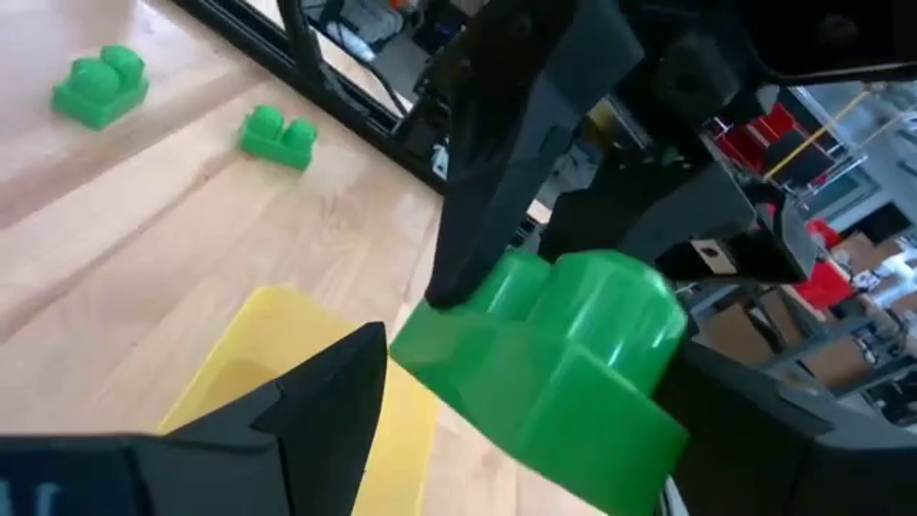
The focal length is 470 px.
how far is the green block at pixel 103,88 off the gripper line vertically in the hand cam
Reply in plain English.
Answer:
Nudge it 5.6 centimetres up.
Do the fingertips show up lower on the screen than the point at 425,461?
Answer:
Nope.
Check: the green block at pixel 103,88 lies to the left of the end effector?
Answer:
yep
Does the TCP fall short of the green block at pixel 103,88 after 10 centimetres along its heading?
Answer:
yep
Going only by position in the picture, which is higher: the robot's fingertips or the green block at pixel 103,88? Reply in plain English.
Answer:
In the picture, the green block at pixel 103,88 appears higher than the robot's fingertips.
